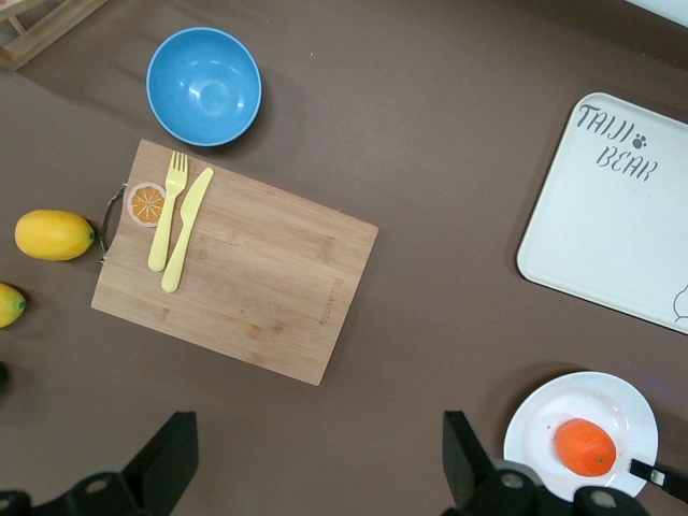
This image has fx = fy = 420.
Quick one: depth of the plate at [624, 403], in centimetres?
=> 59.9 centimetres
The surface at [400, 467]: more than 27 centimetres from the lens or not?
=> yes
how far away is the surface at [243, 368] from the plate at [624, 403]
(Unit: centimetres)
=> 55.1 centimetres
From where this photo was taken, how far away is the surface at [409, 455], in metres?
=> 0.611 metres
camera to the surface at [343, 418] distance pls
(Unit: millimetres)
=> 601 millimetres
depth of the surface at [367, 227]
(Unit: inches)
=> 21.9 inches
